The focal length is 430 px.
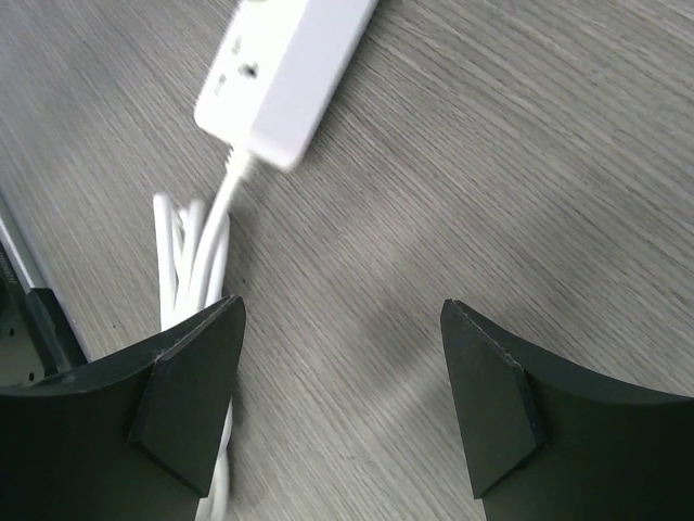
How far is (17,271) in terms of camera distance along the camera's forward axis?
0.318 metres

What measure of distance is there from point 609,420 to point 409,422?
0.135m

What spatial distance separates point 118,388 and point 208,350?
0.043 metres

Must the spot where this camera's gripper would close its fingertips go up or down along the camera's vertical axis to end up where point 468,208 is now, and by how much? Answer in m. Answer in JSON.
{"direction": "up", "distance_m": 0.039}

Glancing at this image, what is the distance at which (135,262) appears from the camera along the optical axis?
0.264 meters

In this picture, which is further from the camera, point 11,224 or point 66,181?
point 11,224

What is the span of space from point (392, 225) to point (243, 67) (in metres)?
0.094

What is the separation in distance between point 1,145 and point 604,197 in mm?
428

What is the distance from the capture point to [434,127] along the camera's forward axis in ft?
0.604

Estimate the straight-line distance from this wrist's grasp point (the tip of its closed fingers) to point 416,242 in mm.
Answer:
54

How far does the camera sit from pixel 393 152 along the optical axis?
0.192m

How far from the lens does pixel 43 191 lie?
313mm

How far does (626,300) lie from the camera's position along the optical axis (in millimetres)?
149

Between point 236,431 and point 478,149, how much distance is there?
182 millimetres

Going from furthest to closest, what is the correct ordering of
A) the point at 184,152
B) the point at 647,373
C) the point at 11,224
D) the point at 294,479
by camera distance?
the point at 11,224 > the point at 184,152 > the point at 294,479 > the point at 647,373

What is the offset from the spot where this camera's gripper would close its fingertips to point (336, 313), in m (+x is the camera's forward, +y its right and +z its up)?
(0.050, -0.003, -0.007)

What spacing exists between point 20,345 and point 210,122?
23.3 centimetres

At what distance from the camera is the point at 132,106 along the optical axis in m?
0.274

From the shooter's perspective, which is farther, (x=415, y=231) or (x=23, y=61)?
(x=23, y=61)

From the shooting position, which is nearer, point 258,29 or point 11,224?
point 258,29

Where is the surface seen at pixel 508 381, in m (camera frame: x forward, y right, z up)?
(0.089, 0.034, -0.026)

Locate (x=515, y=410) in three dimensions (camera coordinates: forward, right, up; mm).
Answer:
(85, 34, -30)

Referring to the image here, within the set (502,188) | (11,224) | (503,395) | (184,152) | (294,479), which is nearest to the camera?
(503,395)

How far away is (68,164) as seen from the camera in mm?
301

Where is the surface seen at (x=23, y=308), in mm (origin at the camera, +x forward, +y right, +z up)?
(302, -234, -35)

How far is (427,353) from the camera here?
0.179 meters

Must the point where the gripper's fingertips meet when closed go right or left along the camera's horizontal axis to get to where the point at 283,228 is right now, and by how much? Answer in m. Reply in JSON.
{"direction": "left", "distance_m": 0.030}
